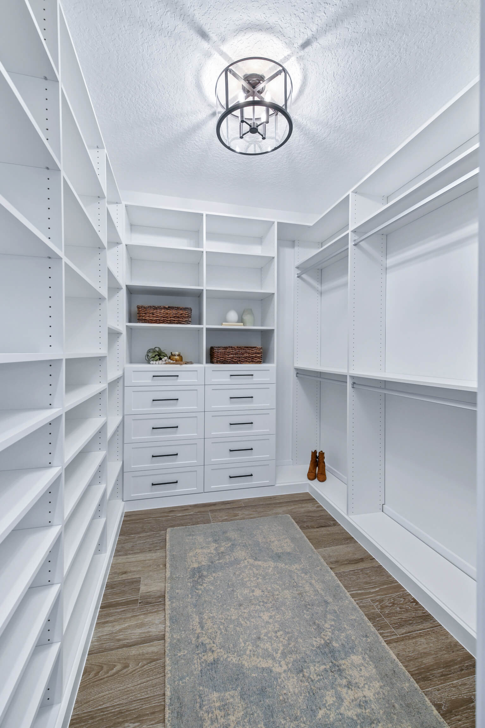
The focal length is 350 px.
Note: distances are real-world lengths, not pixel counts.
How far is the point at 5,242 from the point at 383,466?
243 cm

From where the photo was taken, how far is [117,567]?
77.2 inches

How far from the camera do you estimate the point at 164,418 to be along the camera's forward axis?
2666 mm

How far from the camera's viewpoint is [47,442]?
1.11 metres

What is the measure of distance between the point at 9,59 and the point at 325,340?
2.75 meters

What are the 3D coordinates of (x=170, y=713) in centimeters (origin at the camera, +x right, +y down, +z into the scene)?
(-24, 117, 119)

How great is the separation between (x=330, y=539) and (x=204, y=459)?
1.06m

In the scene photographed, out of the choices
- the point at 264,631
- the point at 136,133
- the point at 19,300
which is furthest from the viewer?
the point at 136,133

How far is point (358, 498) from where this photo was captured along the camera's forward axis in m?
2.39

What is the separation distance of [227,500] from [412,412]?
152 centimetres

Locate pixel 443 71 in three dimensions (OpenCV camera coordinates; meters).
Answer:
(0.95, -1.37, 1.67)

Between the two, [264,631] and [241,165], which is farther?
[241,165]

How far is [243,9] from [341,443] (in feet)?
9.06

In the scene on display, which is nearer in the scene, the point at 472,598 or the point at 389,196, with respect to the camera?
the point at 472,598

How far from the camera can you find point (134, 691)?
1.27 m

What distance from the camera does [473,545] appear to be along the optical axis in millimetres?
1728

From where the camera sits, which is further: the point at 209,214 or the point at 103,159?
the point at 209,214

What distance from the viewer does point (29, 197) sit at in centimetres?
106

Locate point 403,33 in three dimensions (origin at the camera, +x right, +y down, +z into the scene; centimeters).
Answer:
(68, -138, 148)

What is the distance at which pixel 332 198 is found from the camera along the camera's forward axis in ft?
9.80

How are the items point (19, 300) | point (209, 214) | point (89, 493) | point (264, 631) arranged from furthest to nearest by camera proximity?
point (209, 214) > point (89, 493) > point (264, 631) > point (19, 300)

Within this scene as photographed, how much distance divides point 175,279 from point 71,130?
182 centimetres

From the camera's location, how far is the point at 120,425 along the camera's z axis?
8.57 ft
